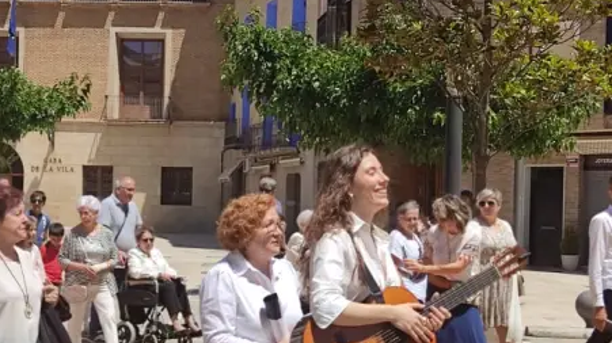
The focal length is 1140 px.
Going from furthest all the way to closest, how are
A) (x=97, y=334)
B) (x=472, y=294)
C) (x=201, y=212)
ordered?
(x=201, y=212) → (x=97, y=334) → (x=472, y=294)

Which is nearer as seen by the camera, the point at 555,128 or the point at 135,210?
the point at 135,210

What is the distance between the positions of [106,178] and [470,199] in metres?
34.0

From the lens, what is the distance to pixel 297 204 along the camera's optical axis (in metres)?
38.8

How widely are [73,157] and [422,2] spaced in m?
32.8

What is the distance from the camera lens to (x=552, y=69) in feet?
48.8

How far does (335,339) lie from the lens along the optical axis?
4152 mm

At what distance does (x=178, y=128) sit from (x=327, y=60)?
2630cm

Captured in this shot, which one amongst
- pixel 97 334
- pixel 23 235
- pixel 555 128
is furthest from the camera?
pixel 555 128

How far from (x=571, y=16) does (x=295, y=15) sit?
2404 centimetres

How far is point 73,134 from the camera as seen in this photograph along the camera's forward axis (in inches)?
1808

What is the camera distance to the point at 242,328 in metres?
4.44

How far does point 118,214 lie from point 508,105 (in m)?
7.41

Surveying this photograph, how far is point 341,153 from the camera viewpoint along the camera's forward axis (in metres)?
4.47

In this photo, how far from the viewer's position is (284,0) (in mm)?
39638

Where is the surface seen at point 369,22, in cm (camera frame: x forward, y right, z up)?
(1528, 84, 198)

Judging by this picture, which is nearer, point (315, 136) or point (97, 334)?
point (97, 334)

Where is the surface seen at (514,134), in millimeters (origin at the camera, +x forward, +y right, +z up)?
(20383, 3662, 638)

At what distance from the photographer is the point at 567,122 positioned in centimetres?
2214

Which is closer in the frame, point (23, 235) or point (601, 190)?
point (23, 235)

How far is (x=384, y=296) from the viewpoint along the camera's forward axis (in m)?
4.26

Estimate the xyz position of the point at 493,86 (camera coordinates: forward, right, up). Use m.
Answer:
(15.09, 2.43, 1.11)

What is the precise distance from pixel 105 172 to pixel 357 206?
140ft
